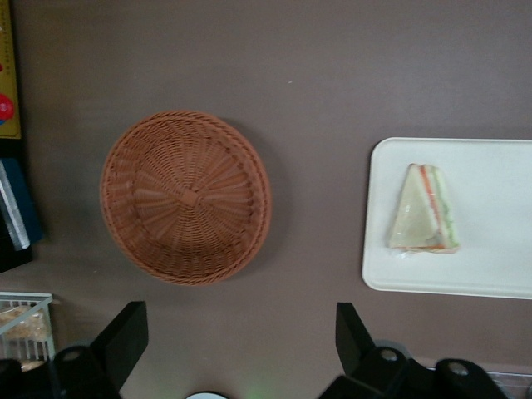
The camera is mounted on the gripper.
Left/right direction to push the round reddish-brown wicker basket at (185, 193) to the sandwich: right.
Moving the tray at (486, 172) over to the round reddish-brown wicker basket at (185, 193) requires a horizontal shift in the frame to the left.
